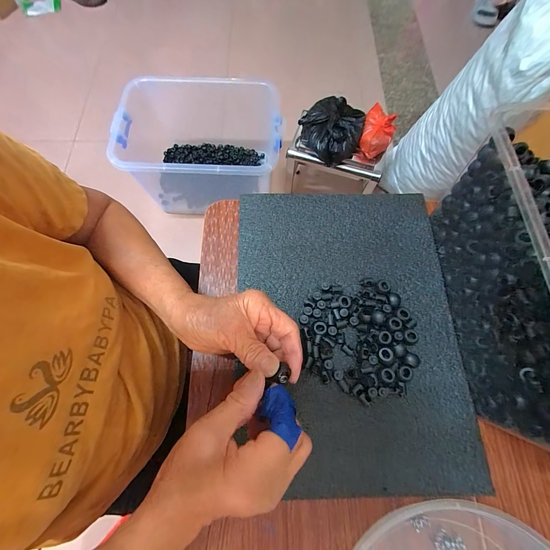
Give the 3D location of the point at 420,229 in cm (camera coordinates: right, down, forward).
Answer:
(19.0, -5.9, 34.2)

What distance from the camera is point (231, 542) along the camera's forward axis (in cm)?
24.5

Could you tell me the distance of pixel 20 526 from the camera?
7.35 inches

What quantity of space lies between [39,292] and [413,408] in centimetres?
35.4

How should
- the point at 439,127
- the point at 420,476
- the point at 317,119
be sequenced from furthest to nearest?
the point at 317,119 > the point at 439,127 > the point at 420,476

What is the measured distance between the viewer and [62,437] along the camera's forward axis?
0.697 ft

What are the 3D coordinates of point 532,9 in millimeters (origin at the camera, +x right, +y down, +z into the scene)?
(425, -439, 434)

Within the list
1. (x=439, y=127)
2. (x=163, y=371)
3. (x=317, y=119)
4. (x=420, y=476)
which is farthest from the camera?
(x=317, y=119)

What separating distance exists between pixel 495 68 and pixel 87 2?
6.275 feet

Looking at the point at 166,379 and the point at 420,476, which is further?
the point at 166,379

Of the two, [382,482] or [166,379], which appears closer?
[382,482]

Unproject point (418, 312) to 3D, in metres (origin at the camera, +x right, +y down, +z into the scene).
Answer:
(0.168, 0.044, 0.307)

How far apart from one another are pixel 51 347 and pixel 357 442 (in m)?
0.287

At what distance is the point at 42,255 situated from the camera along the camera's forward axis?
20.9 centimetres

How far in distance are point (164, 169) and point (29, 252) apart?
1.869 ft

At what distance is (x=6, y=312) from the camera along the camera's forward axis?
18.0 centimetres

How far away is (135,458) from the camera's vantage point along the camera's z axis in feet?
0.976

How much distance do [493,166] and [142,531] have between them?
40.2 cm

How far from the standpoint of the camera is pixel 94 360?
0.800 feet

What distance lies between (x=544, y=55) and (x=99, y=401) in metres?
0.794

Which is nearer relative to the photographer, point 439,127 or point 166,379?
point 166,379

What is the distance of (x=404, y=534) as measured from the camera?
24.5cm

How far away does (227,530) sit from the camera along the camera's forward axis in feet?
0.811
